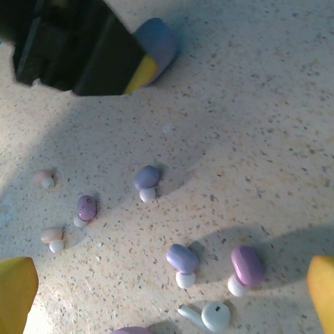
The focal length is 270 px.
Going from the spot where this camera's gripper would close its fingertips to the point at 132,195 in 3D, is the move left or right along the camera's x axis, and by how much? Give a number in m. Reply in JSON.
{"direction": "left", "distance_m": 0.029}

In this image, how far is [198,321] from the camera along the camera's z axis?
16.0 cm

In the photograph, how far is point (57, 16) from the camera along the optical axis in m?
0.152

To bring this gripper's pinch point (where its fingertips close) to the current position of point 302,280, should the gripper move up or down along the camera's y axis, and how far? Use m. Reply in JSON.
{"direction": "down", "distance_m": 0.025}

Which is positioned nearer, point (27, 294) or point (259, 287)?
point (27, 294)

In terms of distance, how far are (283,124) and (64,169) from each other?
0.693ft

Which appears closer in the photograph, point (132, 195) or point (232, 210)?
point (232, 210)

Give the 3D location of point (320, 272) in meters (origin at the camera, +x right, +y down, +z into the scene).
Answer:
(0.049, 0.034, 0.086)

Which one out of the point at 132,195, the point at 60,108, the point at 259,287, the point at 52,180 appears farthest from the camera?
the point at 60,108

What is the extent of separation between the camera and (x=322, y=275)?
8.5 centimetres

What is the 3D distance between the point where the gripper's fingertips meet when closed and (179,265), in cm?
8.0

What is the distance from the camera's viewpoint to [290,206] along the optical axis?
0.515 ft

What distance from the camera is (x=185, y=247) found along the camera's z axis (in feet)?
0.576

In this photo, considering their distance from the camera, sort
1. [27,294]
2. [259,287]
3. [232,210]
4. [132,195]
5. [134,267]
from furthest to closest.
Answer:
1. [132,195]
2. [134,267]
3. [232,210]
4. [259,287]
5. [27,294]

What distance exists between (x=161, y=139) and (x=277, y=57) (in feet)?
0.340

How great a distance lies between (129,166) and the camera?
0.233 meters

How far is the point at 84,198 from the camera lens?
0.767 ft

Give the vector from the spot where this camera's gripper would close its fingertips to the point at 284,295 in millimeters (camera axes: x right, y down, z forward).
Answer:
(62, 34, 52)

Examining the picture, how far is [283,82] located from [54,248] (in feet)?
0.745

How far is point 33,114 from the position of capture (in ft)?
1.153

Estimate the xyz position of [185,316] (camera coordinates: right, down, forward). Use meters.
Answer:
(0.012, 0.091, 0.164)

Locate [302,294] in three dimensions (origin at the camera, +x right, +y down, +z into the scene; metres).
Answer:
(0.071, 0.066, 0.140)

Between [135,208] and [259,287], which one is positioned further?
[135,208]

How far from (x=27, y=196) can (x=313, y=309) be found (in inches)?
11.24

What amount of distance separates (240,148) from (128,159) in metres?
0.099

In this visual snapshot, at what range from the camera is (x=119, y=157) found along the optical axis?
24.3 cm

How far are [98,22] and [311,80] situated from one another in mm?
137
